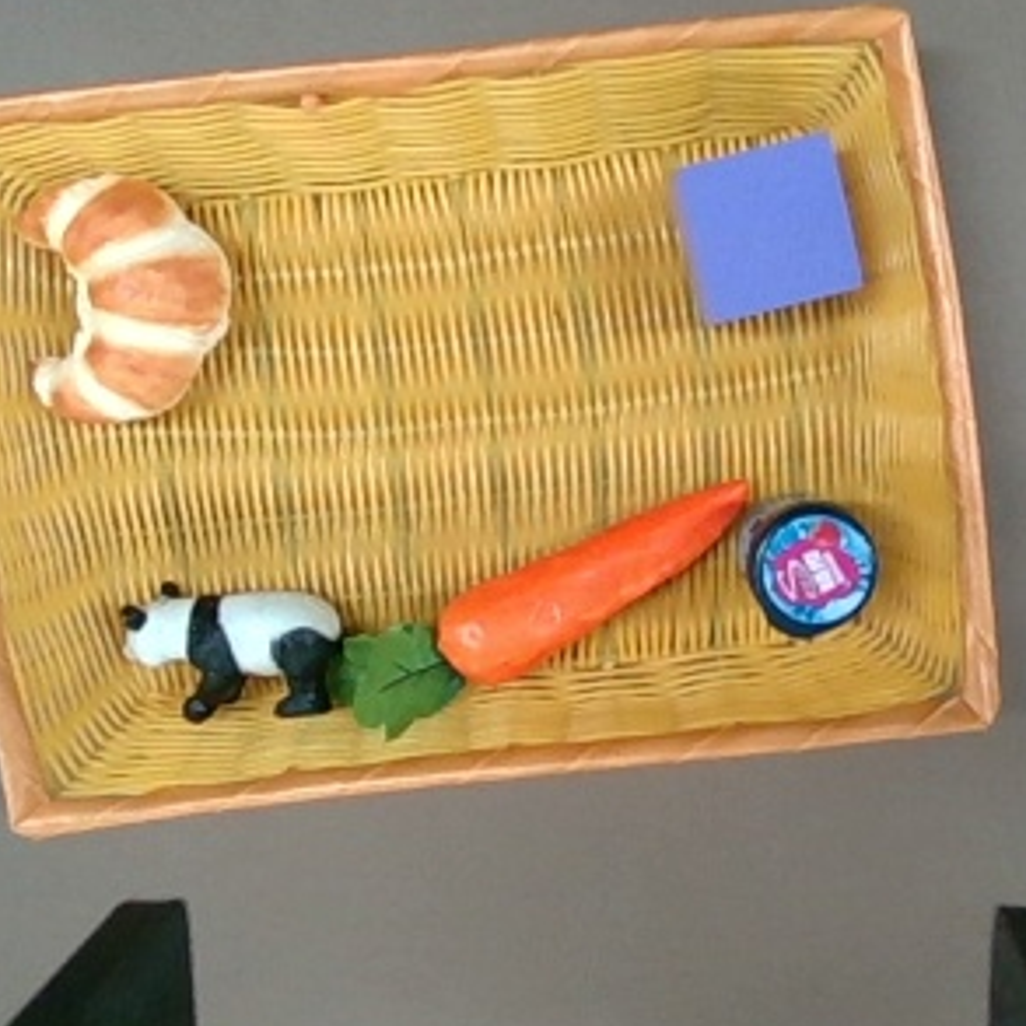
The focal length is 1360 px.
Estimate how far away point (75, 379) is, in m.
0.539
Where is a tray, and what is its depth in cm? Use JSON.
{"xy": [964, 495], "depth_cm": 52.4}
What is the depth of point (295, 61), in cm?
57.2
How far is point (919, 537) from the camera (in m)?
0.554
